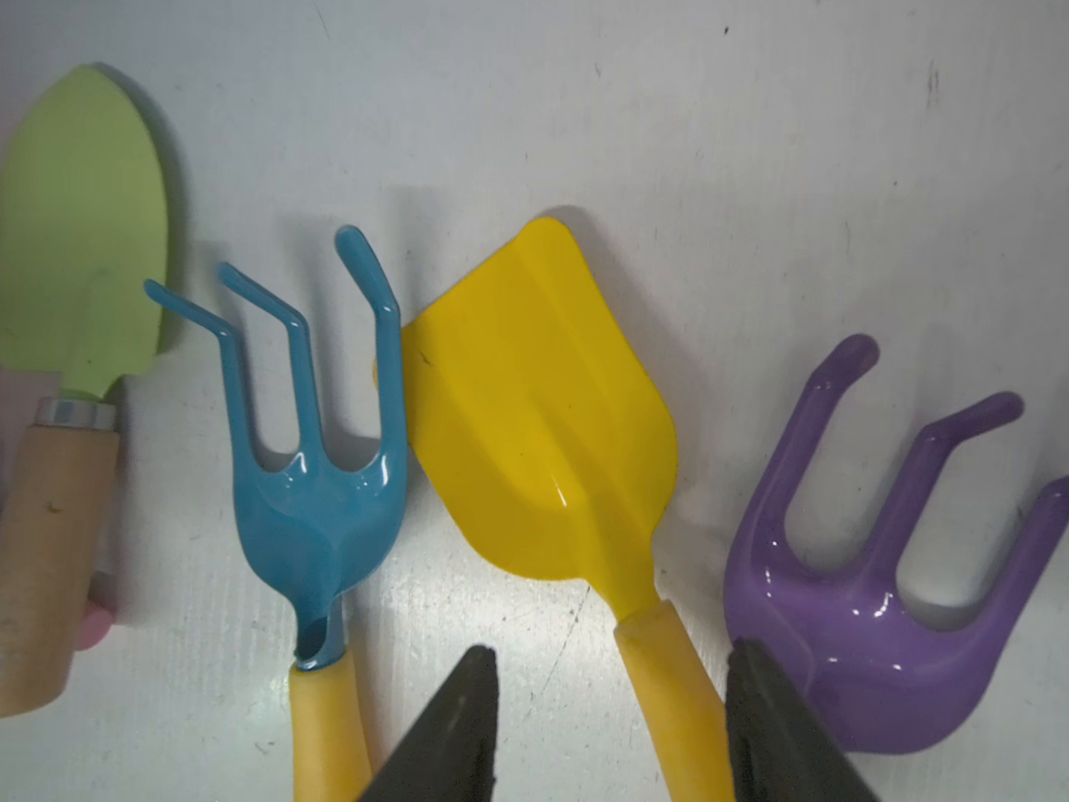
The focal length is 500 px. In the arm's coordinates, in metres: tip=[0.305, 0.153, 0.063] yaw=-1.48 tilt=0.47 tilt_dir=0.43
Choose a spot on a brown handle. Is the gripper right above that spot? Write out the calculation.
Brown handle: pixel (64, 470)
Spot straight below the gripper: (601, 568)
Error right in the image: about -0.172 m
Error up in the image: about 0.019 m
Image right, in the arm's axes = (cos(yaw), sin(yaw)) = (cos(-1.48), sin(-1.48)) = (0.091, -0.996)
Image up, in the arm's axes = (-sin(yaw), cos(yaw)) = (0.996, 0.091)
Move = error right * image right + error up * image up = -0.172 * (0.091, -0.996) + 0.019 * (0.996, 0.091) = (0.003, 0.173) m
Goal = tip + move = (0.305, 0.153) + (0.003, 0.173) = (0.308, 0.326) m
Length of the move = sqrt(0.003^2 + 0.173^2) = 0.173 m
Lined up (within 0.02 m)? 0.173 >= 0.02, so no
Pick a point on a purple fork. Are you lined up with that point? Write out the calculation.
Purple fork: pixel (890, 679)
Spot straight below the gripper: (601, 568)
Error right in the image: about 0.075 m
Error up in the image: about -0.024 m
Image right, in the arm's axes = (cos(yaw), sin(yaw)) = (cos(-1.48), sin(-1.48)) = (0.091, -0.996)
Image up, in the arm's axes = (-sin(yaw), cos(yaw)) = (0.996, 0.091)
Move = error right * image right + error up * image up = 0.075 * (0.091, -0.996) + (-0.024) * (0.996, 0.091) = (-0.017, -0.077) m
Goal = tip + move = (0.305, 0.153) + (-0.017, -0.077) = (0.288, 0.076) m
Length of the move = sqrt((-0.017)^2 + (-0.077)^2) = 0.079 m
Lined up (within 0.02 m)? 0.079 >= 0.02, so no
